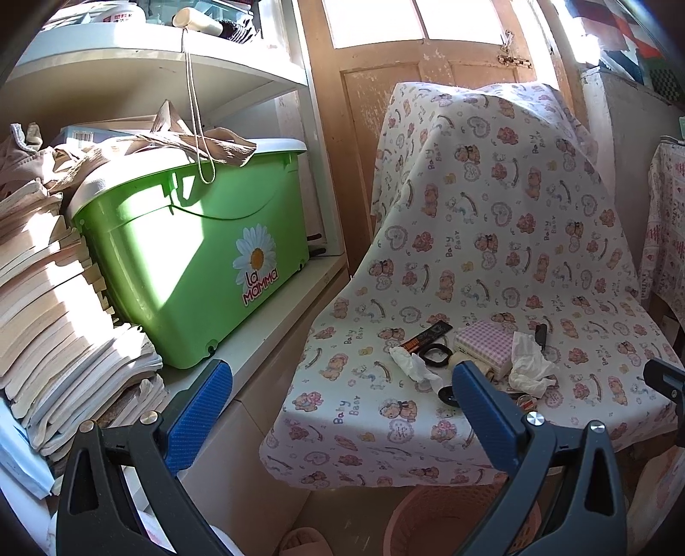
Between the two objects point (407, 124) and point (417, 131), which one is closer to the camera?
point (417, 131)

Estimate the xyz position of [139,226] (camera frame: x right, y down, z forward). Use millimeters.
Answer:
(-206, -61, 207)

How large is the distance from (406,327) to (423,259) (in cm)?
10.3

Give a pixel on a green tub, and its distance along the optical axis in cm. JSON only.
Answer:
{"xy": [192, 264], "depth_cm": 28.3}

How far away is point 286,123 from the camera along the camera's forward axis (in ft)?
1.803

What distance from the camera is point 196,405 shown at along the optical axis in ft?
0.247

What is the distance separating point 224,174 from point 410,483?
483 mm

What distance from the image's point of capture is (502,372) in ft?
0.747

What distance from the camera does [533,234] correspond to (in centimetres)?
30.8

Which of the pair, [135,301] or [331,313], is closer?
[135,301]

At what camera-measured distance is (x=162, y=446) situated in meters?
0.055

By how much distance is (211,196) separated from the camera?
11.47 inches

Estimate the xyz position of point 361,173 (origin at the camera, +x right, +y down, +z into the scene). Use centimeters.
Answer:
(6.0, -31.4, 68.9)

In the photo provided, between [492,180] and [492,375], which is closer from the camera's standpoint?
[492,375]

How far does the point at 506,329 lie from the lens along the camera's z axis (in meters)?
0.304

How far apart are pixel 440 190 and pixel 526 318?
0.738 ft

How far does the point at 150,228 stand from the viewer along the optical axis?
22.0 centimetres

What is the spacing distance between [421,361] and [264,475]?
0.313 meters
